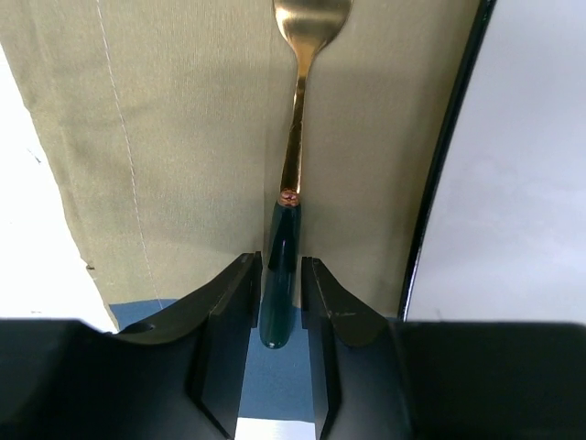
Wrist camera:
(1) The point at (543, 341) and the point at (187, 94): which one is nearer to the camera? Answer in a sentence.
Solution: The point at (543, 341) is closer to the camera.
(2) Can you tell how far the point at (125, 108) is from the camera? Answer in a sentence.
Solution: That's 12.3 cm.
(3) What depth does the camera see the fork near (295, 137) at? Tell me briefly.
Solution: Approximately 12.6 cm.
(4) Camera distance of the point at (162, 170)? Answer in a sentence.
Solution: It's 13.5 cm away.
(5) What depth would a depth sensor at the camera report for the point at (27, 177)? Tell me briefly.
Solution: Maybe 14.5 cm.
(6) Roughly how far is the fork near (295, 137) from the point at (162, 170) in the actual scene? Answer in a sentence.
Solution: That's roughly 5.2 cm.
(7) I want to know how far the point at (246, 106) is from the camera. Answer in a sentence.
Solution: Its depth is about 12.1 cm.
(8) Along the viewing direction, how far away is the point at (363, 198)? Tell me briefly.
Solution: Looks like 13.7 cm.
